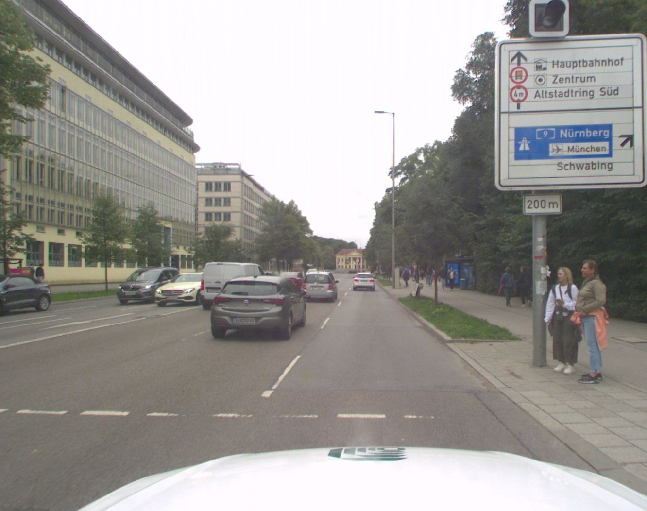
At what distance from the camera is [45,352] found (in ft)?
29.5

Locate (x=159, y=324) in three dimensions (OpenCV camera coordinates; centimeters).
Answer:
(-441, 188, 1320)

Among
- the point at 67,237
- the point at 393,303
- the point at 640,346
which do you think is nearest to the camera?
the point at 640,346

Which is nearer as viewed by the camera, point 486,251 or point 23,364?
point 23,364

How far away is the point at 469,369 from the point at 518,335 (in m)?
3.80

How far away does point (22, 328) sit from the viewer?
13121 millimetres

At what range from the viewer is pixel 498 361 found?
787 cm

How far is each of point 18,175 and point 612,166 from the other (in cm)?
4031

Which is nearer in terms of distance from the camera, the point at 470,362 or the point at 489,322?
the point at 470,362

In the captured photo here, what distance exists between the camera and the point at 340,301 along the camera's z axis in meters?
24.1

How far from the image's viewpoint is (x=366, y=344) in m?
10.0

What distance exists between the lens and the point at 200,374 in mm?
7060

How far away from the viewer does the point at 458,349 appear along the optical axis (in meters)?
9.25

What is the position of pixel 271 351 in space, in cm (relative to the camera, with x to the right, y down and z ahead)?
(-97, 183, 910)

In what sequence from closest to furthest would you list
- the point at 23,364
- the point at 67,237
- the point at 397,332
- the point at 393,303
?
the point at 23,364 → the point at 397,332 → the point at 393,303 → the point at 67,237

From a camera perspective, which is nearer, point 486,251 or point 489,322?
point 489,322

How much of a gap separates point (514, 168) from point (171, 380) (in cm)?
610

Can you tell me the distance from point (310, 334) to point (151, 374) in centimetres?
493

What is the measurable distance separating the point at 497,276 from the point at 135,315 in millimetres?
20022

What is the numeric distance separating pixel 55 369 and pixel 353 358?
15.4 feet

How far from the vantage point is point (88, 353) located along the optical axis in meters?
8.90

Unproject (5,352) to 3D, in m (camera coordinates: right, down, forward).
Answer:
(-5.69, 1.74, 8.95)

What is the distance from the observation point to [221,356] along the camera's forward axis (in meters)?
8.48
